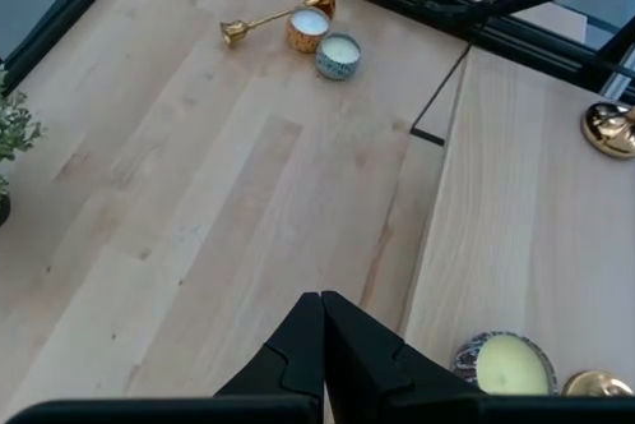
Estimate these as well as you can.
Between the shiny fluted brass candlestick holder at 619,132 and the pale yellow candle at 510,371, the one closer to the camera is the pale yellow candle.
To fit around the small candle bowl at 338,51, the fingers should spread 0.061 m.
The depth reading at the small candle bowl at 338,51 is 0.574 m.
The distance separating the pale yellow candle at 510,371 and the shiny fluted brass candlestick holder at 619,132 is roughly 0.298 m.
